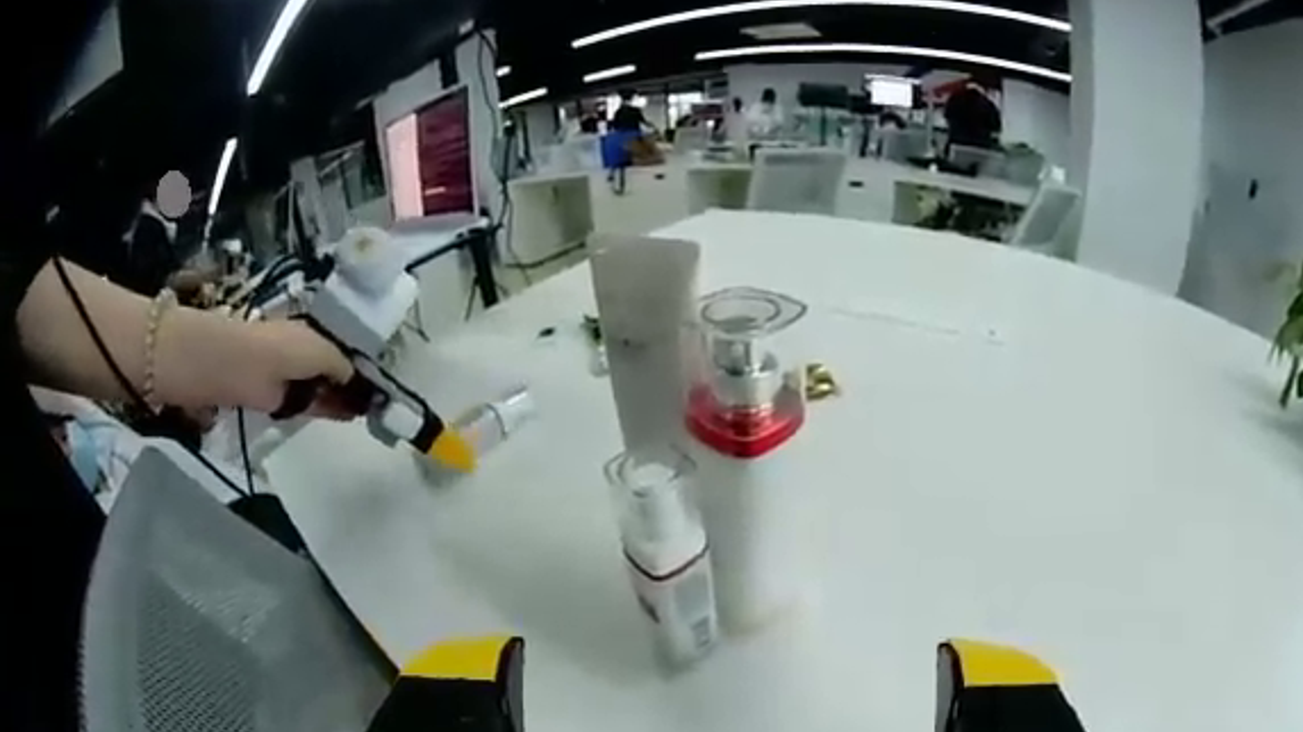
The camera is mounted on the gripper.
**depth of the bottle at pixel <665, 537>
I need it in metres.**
around 0.168 metres

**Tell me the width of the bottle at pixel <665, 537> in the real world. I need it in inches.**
around 1.3 inches

